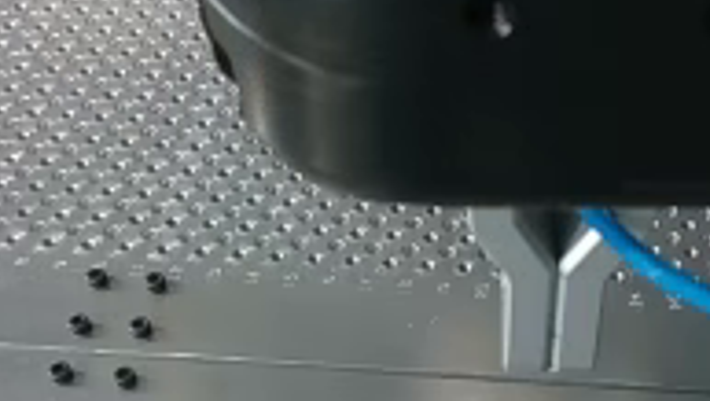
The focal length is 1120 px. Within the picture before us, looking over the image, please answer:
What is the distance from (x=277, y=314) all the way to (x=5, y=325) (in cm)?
13.3

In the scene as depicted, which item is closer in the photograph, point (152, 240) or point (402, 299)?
point (402, 299)

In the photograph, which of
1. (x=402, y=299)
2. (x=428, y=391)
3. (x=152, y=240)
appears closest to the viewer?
(x=428, y=391)

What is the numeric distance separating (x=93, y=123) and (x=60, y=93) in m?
0.036

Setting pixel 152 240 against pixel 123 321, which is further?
pixel 152 240

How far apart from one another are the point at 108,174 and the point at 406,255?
0.179m

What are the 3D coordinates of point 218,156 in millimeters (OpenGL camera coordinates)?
(-77, 25, -653)

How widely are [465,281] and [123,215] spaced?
19.1cm

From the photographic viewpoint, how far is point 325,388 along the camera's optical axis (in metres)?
0.533

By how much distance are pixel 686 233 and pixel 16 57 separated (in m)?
0.421

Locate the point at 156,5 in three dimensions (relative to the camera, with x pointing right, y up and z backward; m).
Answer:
(-0.128, 0.126, -0.759)

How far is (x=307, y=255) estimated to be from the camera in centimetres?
59.5

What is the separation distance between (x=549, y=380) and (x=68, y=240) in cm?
26.6

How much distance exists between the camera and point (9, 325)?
1.877ft

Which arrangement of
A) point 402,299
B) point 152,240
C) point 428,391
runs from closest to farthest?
point 428,391 < point 402,299 < point 152,240

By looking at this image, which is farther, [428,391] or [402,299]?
[402,299]

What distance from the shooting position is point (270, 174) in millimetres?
641

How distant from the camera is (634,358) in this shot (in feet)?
1.755

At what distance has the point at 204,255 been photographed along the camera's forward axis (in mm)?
599

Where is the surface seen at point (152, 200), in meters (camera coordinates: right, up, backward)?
(-0.110, -0.001, -0.631)

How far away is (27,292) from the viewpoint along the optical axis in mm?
587

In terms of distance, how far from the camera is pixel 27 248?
61.0 centimetres

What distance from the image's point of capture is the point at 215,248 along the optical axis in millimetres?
603
